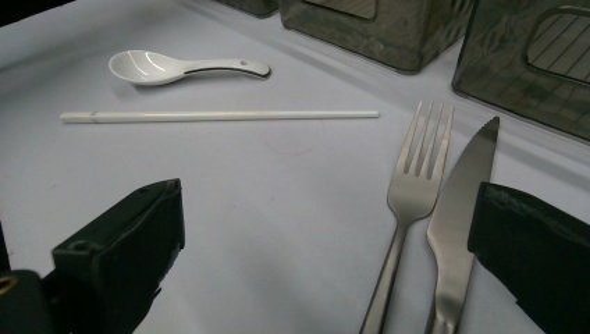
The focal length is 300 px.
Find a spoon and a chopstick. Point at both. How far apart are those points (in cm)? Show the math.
Spoon: at (148, 68), depth ≈ 25.5 cm
Chopstick: at (95, 116), depth ≈ 24.3 cm
Gap in the image plane ≈ 5.6 cm
Depth gap = 25.5 - 24.3 = 1.2 cm
Total distance = sqrt(gap in the image plane^2 + depth gap^2) = sqrt(5.6^2 + 1.2^2) = 5.7 cm
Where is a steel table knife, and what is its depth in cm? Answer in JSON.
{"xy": [450, 226], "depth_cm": 13.8}
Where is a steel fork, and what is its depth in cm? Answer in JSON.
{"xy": [415, 185], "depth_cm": 15.5}
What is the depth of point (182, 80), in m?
0.26
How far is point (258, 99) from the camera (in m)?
0.23
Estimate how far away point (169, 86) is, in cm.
25.7
